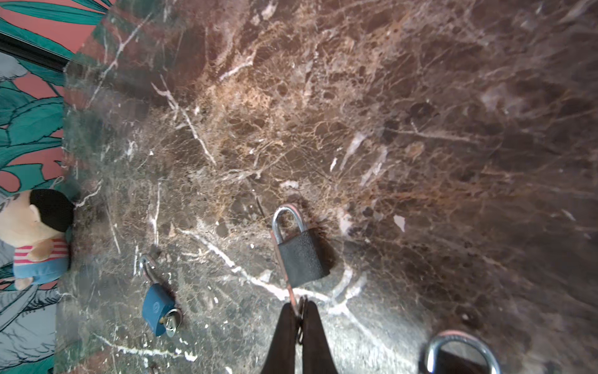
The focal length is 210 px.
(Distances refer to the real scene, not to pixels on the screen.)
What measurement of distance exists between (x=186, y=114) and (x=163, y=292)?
183 millimetres

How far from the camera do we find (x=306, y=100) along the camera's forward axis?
0.476ft

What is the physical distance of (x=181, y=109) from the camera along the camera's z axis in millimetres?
231

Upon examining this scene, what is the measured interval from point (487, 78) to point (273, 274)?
0.160m

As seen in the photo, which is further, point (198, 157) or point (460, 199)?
point (198, 157)

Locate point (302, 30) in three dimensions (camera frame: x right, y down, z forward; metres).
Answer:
(0.004, -0.108, 0.149)

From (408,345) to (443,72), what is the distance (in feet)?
0.428

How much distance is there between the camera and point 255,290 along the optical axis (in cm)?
16.5

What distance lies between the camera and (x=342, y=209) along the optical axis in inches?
5.09

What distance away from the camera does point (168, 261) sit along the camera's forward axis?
235mm

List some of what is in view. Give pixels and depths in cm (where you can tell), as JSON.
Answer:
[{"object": "black padlock", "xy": [301, 256], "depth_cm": 13.2}, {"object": "marble table", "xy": [420, 129], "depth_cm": 10.8}, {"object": "blue padlock", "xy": [158, 309], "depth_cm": 21.8}, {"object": "thin key", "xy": [292, 296]}]

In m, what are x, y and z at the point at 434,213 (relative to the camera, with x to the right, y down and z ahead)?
(0.068, 0.009, 0.104)

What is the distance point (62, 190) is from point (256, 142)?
0.617 meters

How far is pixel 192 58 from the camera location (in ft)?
0.729

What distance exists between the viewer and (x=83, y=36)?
46.8cm

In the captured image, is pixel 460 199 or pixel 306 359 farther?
pixel 460 199

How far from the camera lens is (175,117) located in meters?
0.237
